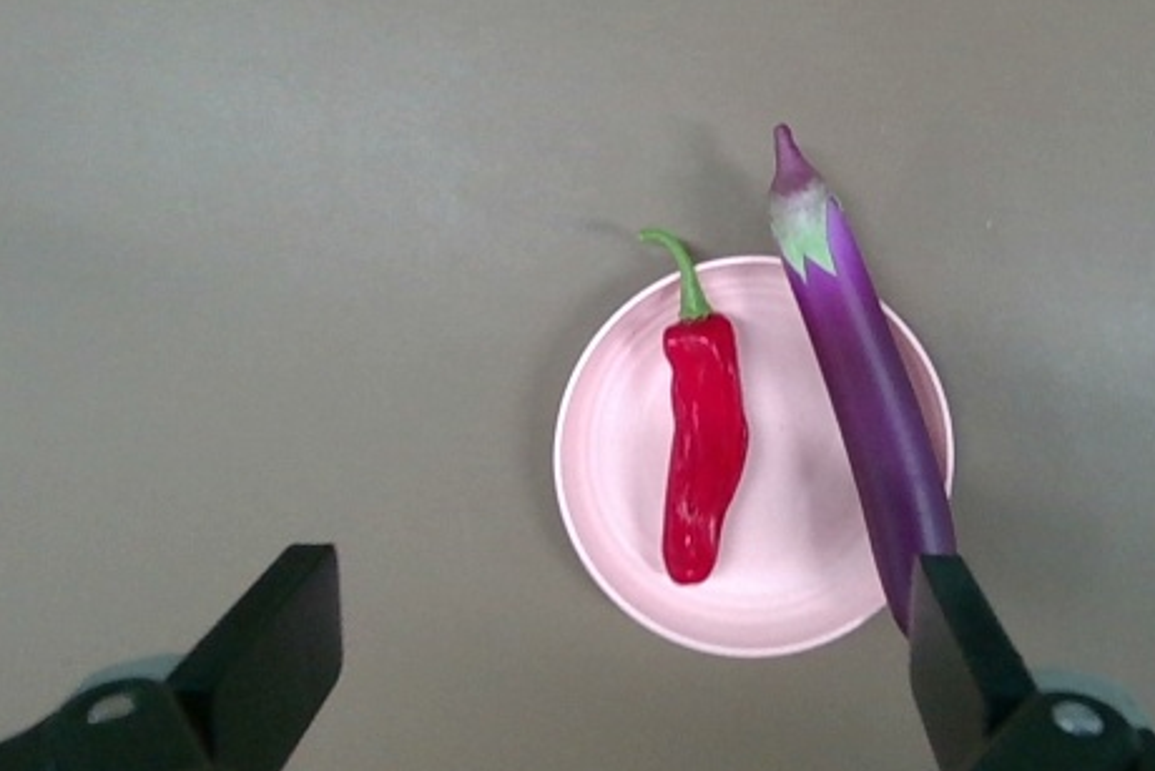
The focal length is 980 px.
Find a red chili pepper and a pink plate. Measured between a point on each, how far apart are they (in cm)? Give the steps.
Red chili pepper: at (699, 345), depth: about 47.4 cm
Pink plate: at (794, 581), depth: about 49.5 cm
Gap across the image: about 13.2 cm
Depth gap = 49.5 - 47.4 = 2.1 cm
Straight-line distance = sqrt(gap across the image^2 + depth gap^2) = sqrt(13.2^2 + 2.1^2) = 13.4 cm
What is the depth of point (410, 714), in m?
0.491
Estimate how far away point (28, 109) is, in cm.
49.1
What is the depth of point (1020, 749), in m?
0.099
